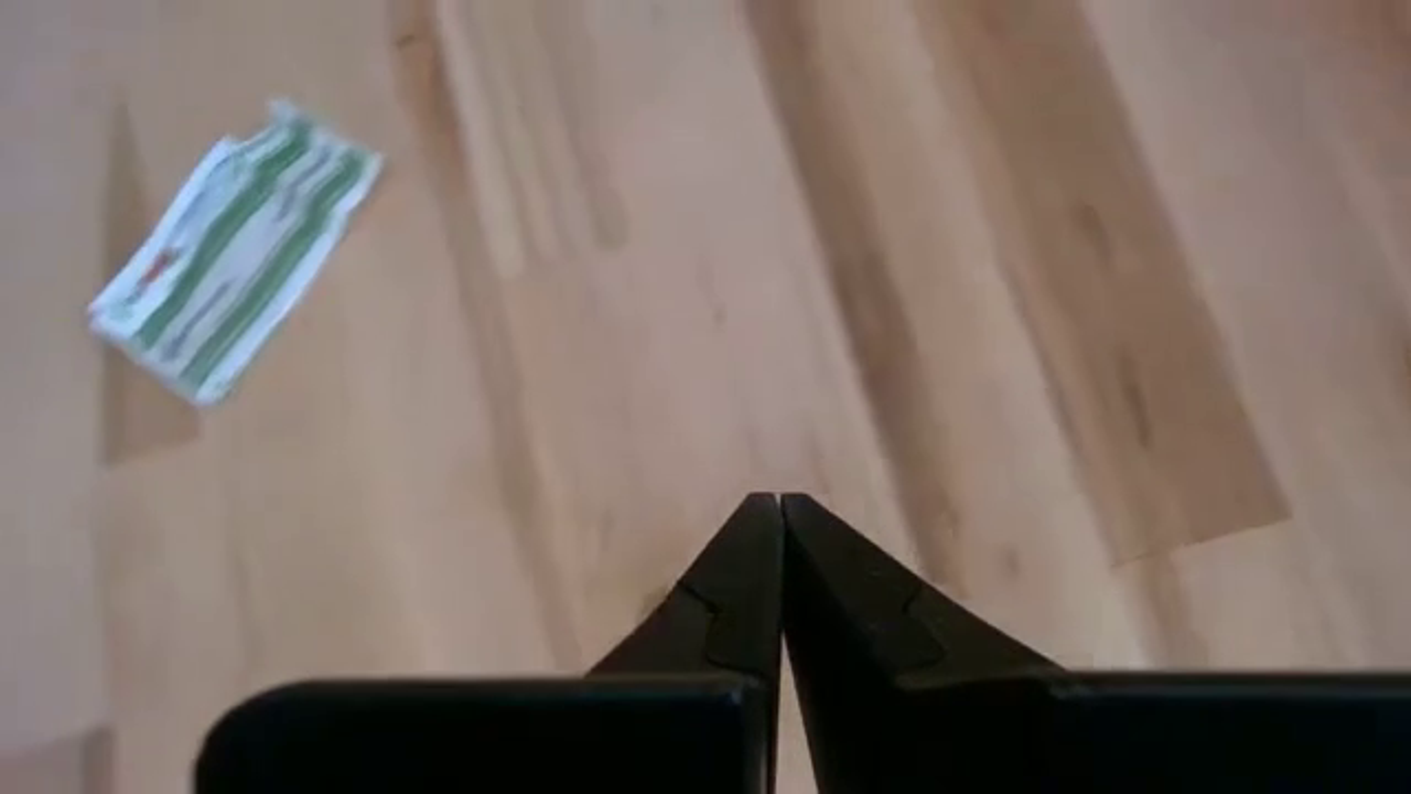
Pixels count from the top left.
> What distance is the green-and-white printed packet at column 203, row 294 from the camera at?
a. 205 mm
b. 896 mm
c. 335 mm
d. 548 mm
a.
